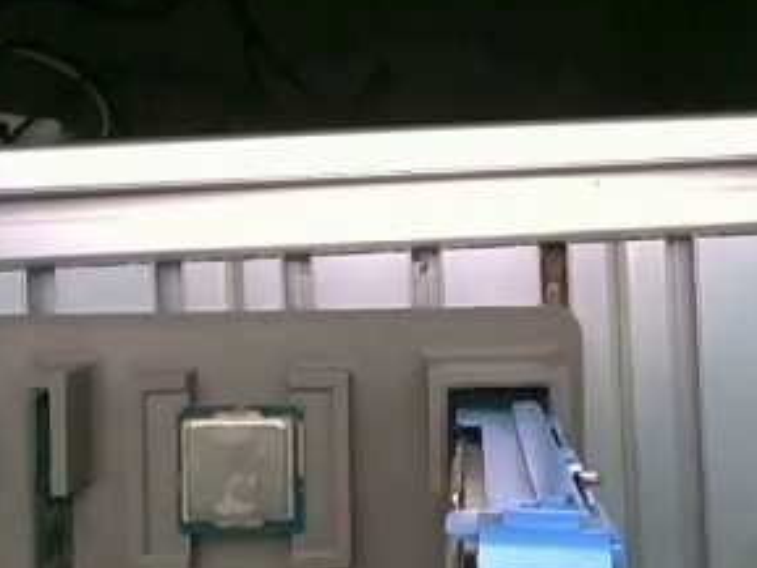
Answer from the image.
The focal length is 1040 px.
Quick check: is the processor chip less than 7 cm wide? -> yes
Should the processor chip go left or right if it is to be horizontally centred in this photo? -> right
